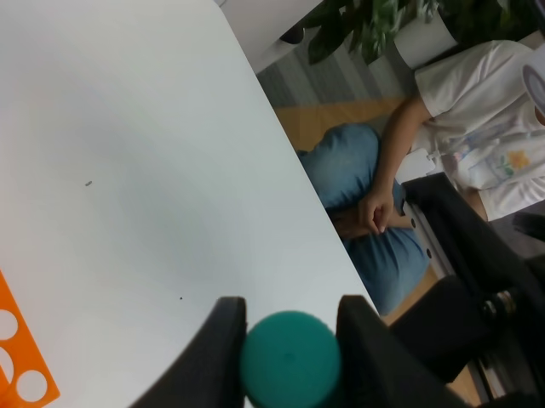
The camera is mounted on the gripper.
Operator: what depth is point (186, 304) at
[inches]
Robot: Roughly 17.2 in.
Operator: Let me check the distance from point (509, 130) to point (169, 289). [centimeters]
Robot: Roughly 87.9 cm.
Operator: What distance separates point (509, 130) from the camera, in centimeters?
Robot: Roughly 106.4 cm.
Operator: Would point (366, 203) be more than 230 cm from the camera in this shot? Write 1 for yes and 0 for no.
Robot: 0
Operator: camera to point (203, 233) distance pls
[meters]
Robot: Roughly 0.485 m.
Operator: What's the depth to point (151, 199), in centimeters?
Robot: Roughly 45.1 cm.
